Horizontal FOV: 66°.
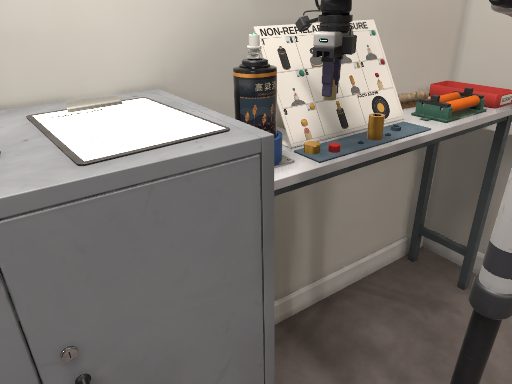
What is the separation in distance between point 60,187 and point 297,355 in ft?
3.65

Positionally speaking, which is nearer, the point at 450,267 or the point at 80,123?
the point at 80,123

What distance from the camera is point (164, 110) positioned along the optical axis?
713 mm

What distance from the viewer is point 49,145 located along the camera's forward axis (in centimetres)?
56.0

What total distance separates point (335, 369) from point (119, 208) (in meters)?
1.06

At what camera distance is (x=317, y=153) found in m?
0.90

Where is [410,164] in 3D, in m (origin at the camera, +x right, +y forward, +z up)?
(0.637, 1.631, 0.113)

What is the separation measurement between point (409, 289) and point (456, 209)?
1.363 feet

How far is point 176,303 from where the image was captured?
1.940 ft

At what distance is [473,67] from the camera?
1.51m

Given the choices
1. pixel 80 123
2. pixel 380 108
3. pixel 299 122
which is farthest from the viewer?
pixel 380 108

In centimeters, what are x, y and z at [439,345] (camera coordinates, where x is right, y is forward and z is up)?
(63.1, 136.1, -52.8)

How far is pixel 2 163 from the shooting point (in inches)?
19.63

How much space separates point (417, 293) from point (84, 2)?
4.952 feet

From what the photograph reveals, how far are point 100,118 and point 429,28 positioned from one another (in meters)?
1.23

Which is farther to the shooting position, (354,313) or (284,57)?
(354,313)

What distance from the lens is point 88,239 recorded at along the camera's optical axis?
47.9cm

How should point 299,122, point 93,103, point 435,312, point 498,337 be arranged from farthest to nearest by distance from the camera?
point 435,312
point 498,337
point 299,122
point 93,103

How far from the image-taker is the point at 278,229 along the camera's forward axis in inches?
51.95

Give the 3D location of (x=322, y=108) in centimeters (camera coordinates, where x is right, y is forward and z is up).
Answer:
(16.9, 100.3, 21.2)

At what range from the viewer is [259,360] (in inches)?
29.80

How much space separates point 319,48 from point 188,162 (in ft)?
1.43

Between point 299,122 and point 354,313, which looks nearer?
point 299,122
